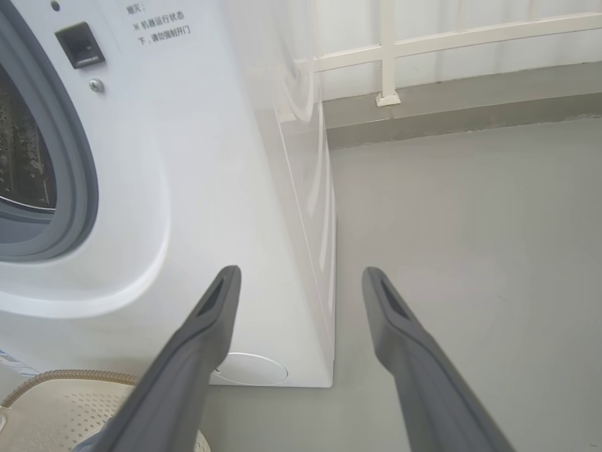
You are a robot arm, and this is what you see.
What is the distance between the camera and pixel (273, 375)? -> Depth: 39.9 cm.
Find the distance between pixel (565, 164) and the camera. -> Around 72.5 cm.
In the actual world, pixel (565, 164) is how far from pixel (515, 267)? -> Looks like 38.8 cm.
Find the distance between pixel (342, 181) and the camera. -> I'd estimate 84.4 cm.
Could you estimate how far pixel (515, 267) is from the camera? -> I'd estimate 53.3 cm.
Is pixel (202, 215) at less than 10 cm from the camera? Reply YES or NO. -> NO
